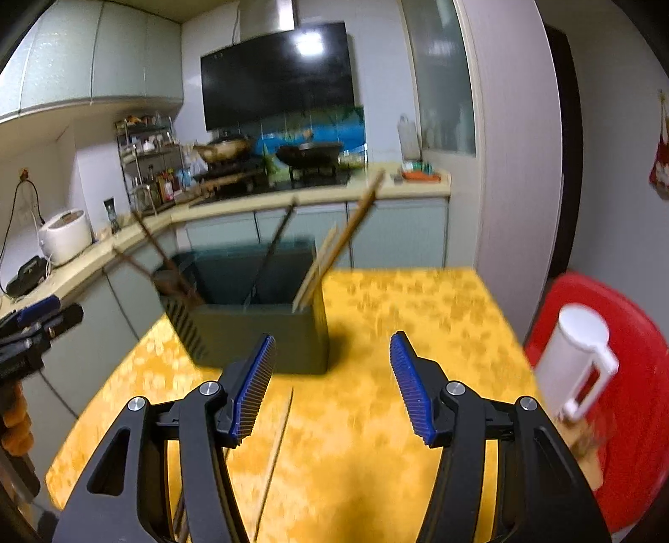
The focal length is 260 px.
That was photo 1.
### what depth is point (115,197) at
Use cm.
about 97.6 cm

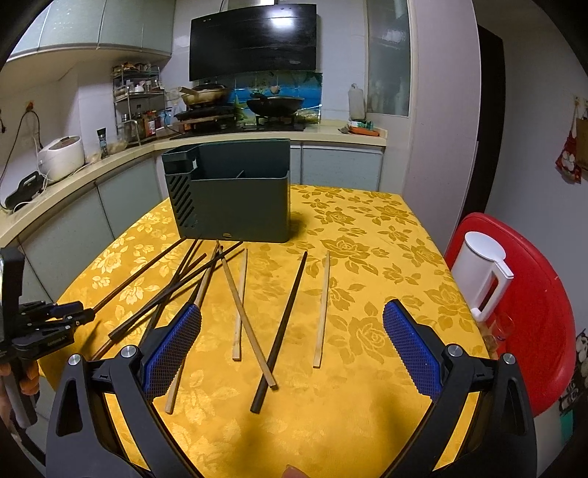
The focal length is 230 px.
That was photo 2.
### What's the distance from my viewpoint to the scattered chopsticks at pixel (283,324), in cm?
about 24.3 cm

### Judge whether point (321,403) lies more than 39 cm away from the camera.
no

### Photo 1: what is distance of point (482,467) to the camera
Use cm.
about 4.2 cm

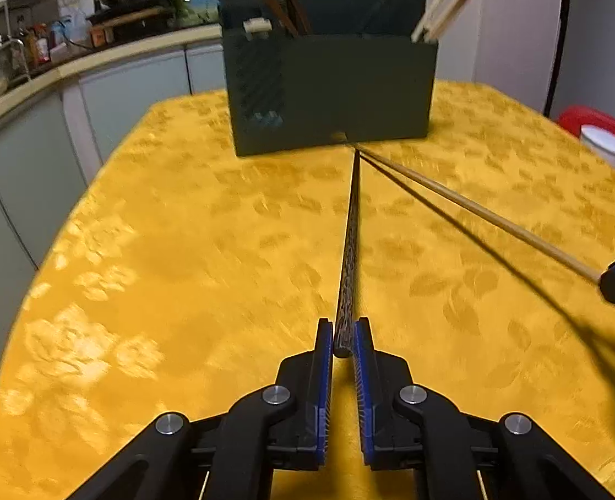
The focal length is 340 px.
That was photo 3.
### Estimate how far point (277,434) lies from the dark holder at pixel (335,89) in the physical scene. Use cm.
about 29.8 cm

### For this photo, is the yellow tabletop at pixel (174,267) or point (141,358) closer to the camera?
point (141,358)

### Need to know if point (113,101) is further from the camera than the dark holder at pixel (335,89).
yes

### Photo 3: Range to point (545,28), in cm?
about 64.1 cm

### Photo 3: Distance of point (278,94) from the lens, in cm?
about 28.9 cm

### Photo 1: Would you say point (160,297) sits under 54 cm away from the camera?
yes

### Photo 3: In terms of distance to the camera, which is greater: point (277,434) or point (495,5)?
point (495,5)

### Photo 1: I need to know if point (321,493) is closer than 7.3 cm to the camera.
no

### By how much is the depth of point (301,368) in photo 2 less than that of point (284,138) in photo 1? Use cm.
114.0 cm

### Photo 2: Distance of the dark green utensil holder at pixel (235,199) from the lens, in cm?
about 34.4 cm

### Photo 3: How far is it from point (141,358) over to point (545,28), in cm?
about 114.6 cm

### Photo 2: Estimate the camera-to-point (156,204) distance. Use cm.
about 111.6 cm

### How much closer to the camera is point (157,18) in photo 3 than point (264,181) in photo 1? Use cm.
44.6 cm

